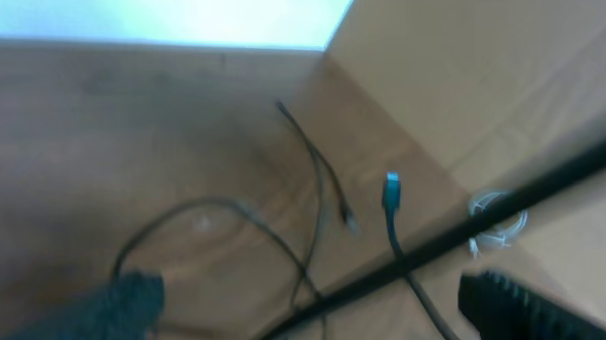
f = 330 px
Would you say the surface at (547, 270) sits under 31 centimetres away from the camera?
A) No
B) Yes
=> A) No
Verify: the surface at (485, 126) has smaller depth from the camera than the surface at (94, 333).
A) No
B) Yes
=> A) No
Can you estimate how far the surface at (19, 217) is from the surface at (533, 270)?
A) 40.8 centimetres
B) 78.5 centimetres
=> B) 78.5 centimetres
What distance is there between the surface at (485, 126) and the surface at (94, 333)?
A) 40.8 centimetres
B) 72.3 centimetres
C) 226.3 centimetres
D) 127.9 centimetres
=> B) 72.3 centimetres
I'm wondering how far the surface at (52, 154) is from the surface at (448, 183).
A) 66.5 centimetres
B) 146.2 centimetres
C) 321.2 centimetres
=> A) 66.5 centimetres
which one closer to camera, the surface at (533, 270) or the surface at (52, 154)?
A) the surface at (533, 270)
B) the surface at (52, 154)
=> B) the surface at (52, 154)
